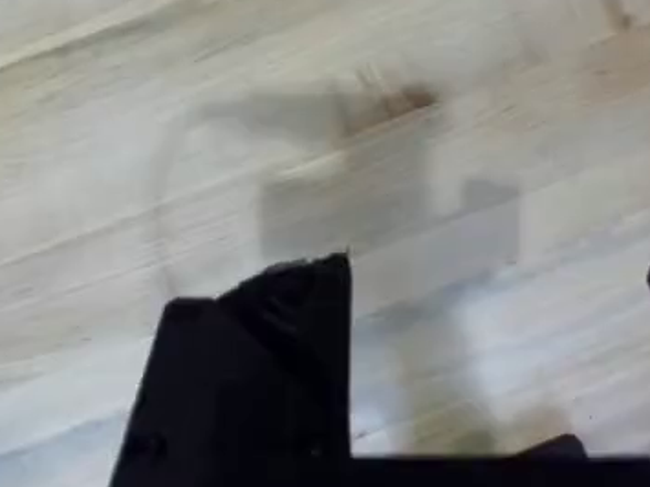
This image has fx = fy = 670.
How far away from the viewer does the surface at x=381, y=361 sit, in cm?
53.1 centimeters
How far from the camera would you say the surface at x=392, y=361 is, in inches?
20.9 inches
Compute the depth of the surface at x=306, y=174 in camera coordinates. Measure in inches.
20.2 inches
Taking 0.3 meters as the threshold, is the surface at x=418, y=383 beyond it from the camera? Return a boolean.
true
